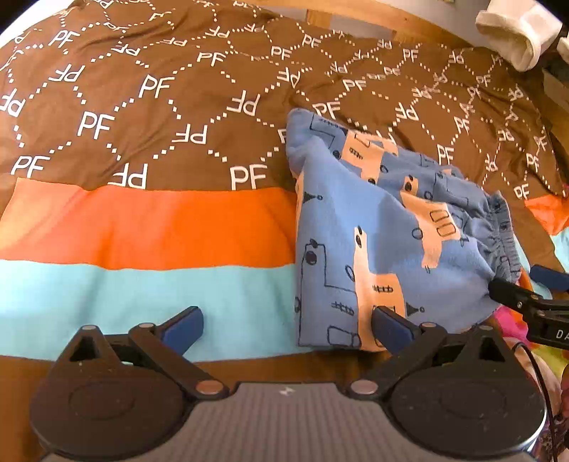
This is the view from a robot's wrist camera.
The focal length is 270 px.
Compute the depth of pixel column 364, row 172 in camera coordinates. -> Its depth is about 21.7 cm.
What's the distance from my viewpoint to pixel column 419, row 307? -> Approximately 15.0 cm.
Report the depth value at pixel column 304, row 268. -> 14.6 cm or so.
Less than 7.3 cm between the lens and pixel column 283, row 296? Write 1 for yes and 0 for no. -> 0
What's the range from the camera to pixel column 149, row 320? -> I'd say 13.5 cm.
Can you estimate how far pixel column 149, row 320 is from pixel column 419, row 307? -> My estimate is 16.5 cm.
How far off is pixel column 243, row 370 from whoever took this picture? -> Roughly 13.5 cm.
